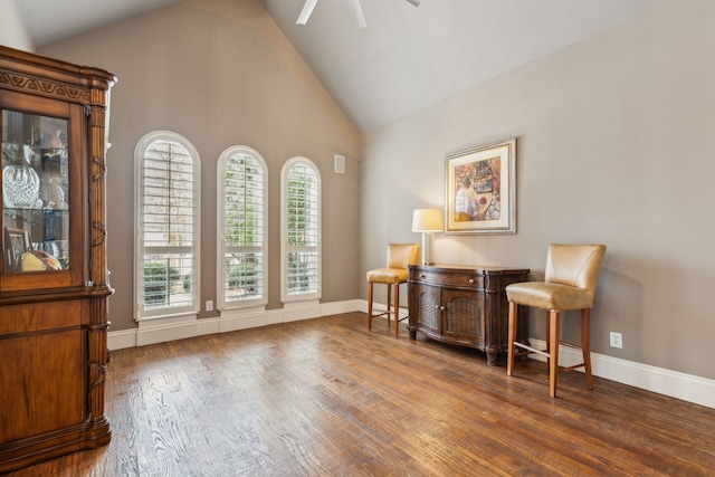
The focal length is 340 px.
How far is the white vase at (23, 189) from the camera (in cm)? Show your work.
Opposite edges: (21, 164), (21, 208)
Actual span ≈ 22.0 cm
Span in pixels = 208 - 164 = 44 px
Depth = focal length * actual span / span in pixels = 340 * 22.0 / 44 = 170.0 cm
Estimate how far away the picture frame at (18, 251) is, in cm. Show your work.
Opposite edges: (16, 227), (17, 271)
Actual span ≈ 21.7 cm
Span in pixels = sqrt((17 - 16)^2 + (271 - 227)^2) = 44 px
Depth = focal length * actual span / span in pixels = 340 * 21.7 / 44 = 167.7 cm
